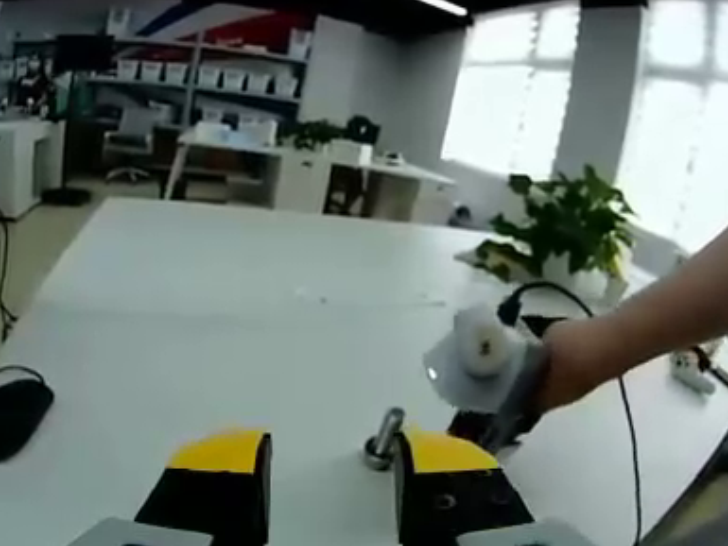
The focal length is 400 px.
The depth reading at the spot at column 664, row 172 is 6.7 ft.
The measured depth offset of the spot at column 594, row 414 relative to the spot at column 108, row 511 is 0.9 ft.
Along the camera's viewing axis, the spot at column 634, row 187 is 7.5 ft out.
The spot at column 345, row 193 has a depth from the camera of 14.0 ft.
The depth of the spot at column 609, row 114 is 7.9 ft.
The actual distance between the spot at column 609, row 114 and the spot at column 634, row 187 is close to 1.9 ft.
